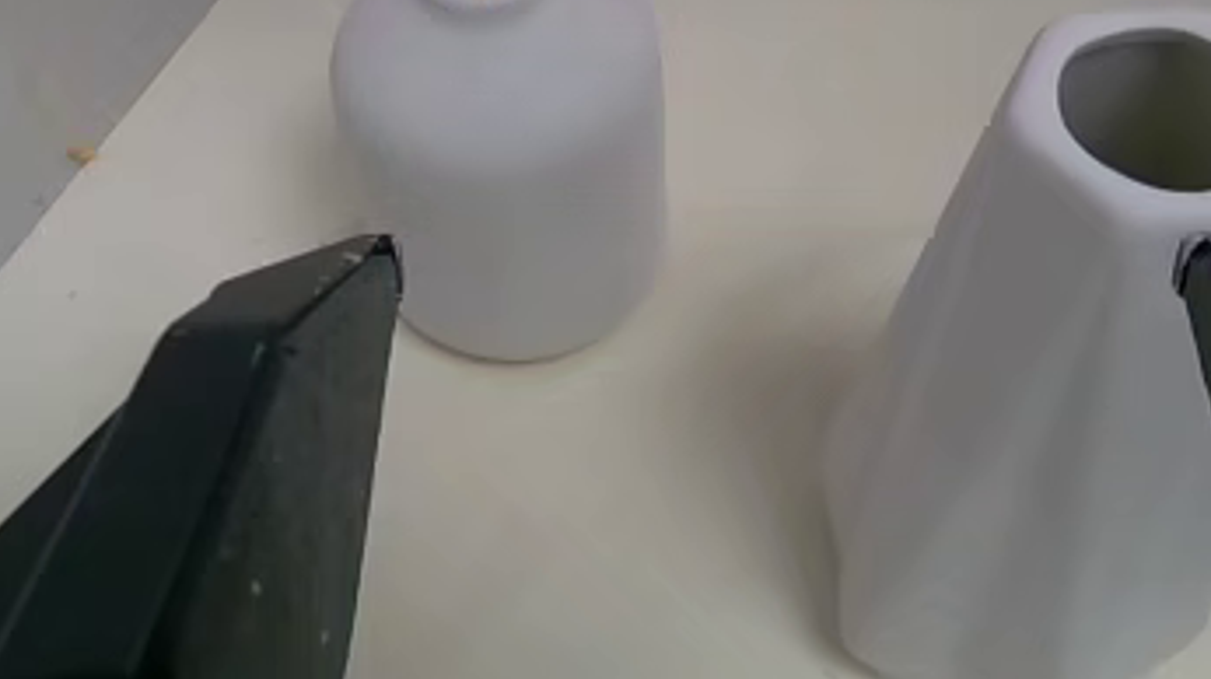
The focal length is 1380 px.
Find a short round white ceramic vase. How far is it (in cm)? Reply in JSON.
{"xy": [495, 110], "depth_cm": 26.7}
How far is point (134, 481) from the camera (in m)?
0.067
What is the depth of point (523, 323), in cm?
30.9
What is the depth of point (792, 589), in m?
0.285
